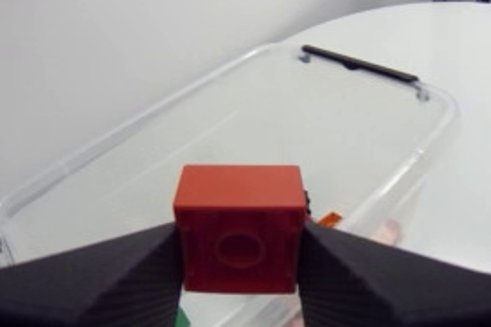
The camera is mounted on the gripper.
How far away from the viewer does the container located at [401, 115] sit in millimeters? 278
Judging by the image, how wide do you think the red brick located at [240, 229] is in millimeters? 29
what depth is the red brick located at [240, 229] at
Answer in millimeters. 93
